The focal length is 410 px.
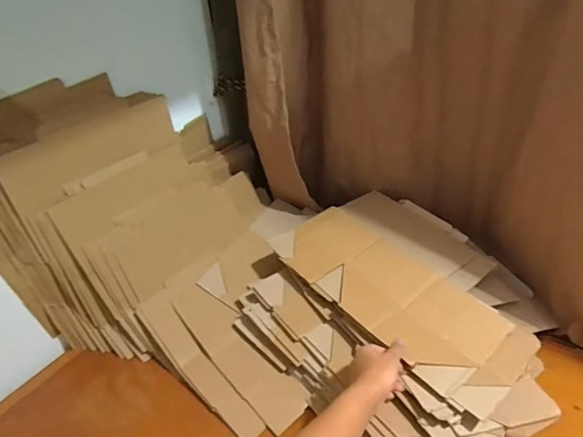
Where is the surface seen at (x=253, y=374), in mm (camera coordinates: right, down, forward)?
(-65, 268, 714)

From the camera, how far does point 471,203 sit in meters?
0.830

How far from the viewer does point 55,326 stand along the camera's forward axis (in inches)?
31.08

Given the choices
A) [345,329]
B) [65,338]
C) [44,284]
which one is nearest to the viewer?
[345,329]

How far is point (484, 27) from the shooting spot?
619 millimetres

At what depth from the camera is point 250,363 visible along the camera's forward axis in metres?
0.726

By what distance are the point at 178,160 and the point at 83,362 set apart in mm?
420

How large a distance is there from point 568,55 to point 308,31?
0.425 metres

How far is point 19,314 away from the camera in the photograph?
74.6 centimetres

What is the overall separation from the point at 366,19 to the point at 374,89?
0.134 m

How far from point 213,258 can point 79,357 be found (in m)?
0.309

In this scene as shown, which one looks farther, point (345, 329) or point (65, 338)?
point (65, 338)

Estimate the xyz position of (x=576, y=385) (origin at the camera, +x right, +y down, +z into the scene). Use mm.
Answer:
(458, 268, 666)

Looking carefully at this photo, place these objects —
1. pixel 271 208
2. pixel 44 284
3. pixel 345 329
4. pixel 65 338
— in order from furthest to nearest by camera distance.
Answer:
1. pixel 271 208
2. pixel 65 338
3. pixel 44 284
4. pixel 345 329

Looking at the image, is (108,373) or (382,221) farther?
(382,221)

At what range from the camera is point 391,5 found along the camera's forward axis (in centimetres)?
65.8

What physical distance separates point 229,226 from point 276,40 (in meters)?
0.389

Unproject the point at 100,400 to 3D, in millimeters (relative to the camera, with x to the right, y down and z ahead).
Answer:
(-322, 306, 700)

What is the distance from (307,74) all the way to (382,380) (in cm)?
57.7

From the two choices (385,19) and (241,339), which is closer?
(385,19)

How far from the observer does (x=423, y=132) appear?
821mm

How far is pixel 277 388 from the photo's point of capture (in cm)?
69.3

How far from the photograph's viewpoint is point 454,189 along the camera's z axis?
845 millimetres
